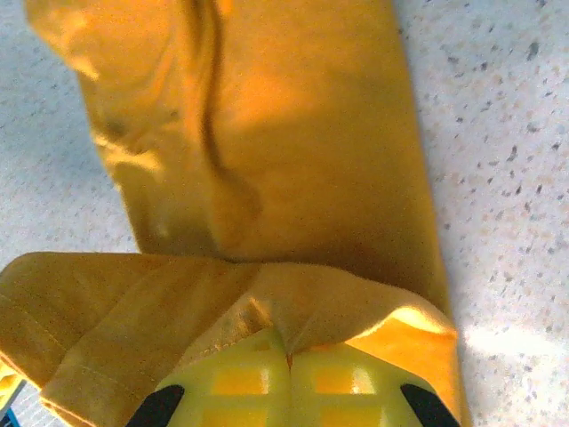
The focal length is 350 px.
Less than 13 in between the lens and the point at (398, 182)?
Yep.
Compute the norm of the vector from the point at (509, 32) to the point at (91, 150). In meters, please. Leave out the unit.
0.246
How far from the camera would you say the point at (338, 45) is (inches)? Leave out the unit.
5.4
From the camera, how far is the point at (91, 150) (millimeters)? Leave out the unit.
241
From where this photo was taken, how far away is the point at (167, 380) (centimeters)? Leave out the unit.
6.5
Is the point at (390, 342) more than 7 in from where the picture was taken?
Nope.
